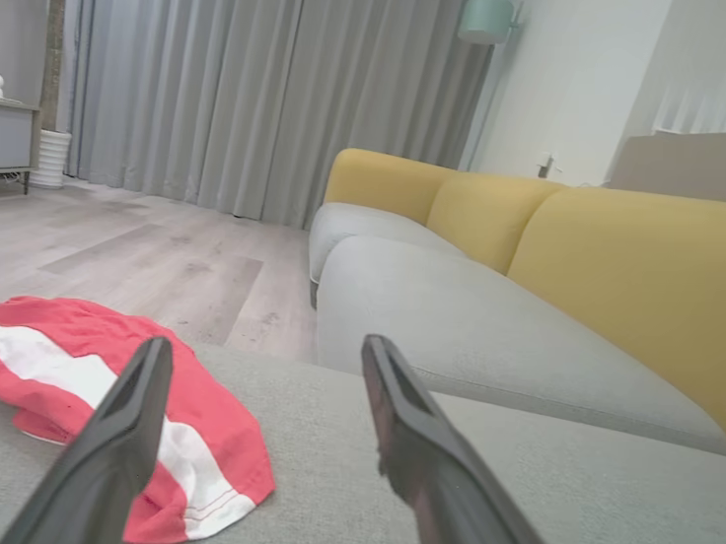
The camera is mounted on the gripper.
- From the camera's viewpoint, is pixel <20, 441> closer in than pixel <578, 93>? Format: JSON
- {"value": true}
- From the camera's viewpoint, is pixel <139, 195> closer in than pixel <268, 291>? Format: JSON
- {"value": false}
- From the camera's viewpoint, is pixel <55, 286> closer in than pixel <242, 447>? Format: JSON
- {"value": false}
